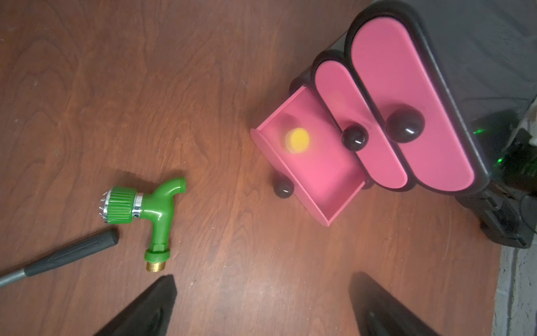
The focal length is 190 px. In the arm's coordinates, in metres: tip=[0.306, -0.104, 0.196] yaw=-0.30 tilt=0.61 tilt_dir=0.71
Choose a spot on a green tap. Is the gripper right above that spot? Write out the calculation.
Green tap: pixel (127, 204)
Where the gripper would land: (220, 214)
Offset right in the image ≈ -0.102 m
Offset up in the image ≈ 0.022 m
Image right, in the arm's axes = (cos(yaw), sin(yaw)) = (cos(-0.30), sin(-0.30)) = (0.955, -0.296)
Image up, in the arm's axes = (-sin(yaw), cos(yaw)) = (0.296, 0.955)
Move = offset right · image right + offset up · image up = -0.102 · (0.955, -0.296) + 0.022 · (0.296, 0.955) = (-0.091, 0.051) m
New position = tip + move = (0.306, -0.104) + (-0.091, 0.051) = (0.215, -0.053) m
Length of the move = √((-0.091)² + 0.051²) = 0.104 m
Lined up (within 0.02 m)? 0.104 ≥ 0.02, so no
